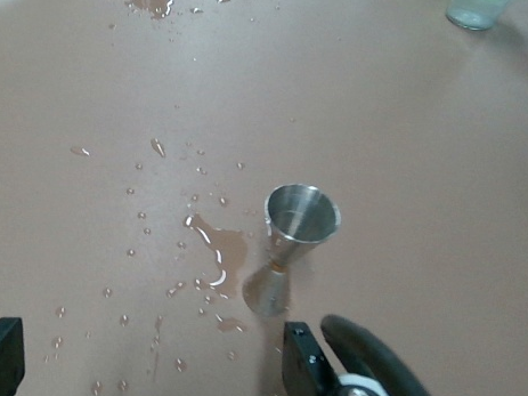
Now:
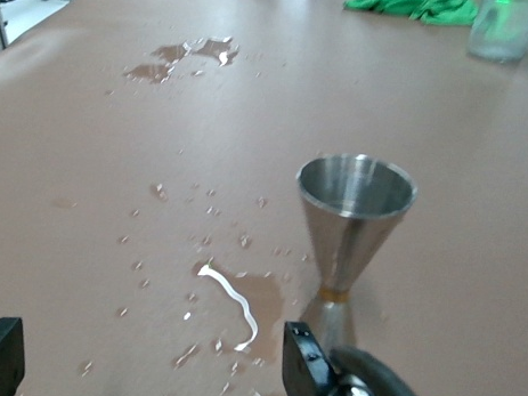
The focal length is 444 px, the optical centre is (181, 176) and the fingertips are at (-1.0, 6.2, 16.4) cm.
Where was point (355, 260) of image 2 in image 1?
[294, 255]
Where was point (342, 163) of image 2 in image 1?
[299, 192]
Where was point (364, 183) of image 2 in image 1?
[311, 204]
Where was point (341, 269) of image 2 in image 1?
[285, 257]
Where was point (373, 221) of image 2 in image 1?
[308, 245]
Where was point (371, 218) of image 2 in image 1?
[306, 244]
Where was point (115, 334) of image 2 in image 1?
[126, 269]
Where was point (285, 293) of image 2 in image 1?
[248, 247]
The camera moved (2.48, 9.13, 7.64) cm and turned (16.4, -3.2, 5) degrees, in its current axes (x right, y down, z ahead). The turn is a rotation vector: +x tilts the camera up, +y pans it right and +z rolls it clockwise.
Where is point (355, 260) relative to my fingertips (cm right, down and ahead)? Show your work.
Same point in image 1: (294, 255)
Lens distortion: small
Corrected for the turn = (294, 255) rotated by (-16.4, 3.2, -5) degrees = (347, 387)
Shift in y = 387 − 260 = 127 px
Pixels from centre = 387 − 176 = 211 px
Depth = (focal length × move down − pixels from centre × move ahead) ÷ shift = (444 × 9.13 − 211 × 7.64) ÷ 127 = (4053.72 − 1612.04) ÷ 127 = 2441.68 ÷ 127 = 19.2 cm
Right of the camera = (x − centre x) × depth ÷ focal length = (355 − 181) × 19.2 ÷ 444 = 7.5 cm
Down from the camera = (y − centre y) × depth ÷ focal length = (260 − 176) × 19.2 ÷ 444 = 3.6 cm
Offset = (right, down, depth) − fingertips = (7.5, 3.6, 19.2) − (-1.0, 6.2, 16.4) = (8.5, -2.6, 2.8) cm
Between the fingers? no
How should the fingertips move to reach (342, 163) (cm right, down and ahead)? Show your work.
Same point in image 1: (299, 192)
Lens distortion: small
Corrected for the turn = (299, 192) rotated by (-16.4, 3.2, -5) degrees = (340, 313)
Shift in y = 313 − 163 = 150 px
Pixels from centre = 313 − 176 = 137 px
Depth = (focal length × move down − pixels from centre × move ahead) ÷ shift = (444 × 9.13 − 137 × 7.64) ÷ 150 = (4053.72 − 1046.68) ÷ 150 = 3007.04 ÷ 150 = 20.0 cm
Right of the camera = (x − centre x) × depth ÷ focal length = (342 − 181) × 20.0 ÷ 444 = 7.3 cm
Down from the camera = (y − centre y) × depth ÷ focal length = (163 − 176) × 20.0 ÷ 444 = -0.6 cm
Offset = (right, down, depth) − fingertips = (7.3, -0.6, 20.0) − (-1.0, 6.2, 16.4) = (8.3, -6.8, 3.6) cm
Between the fingers? no
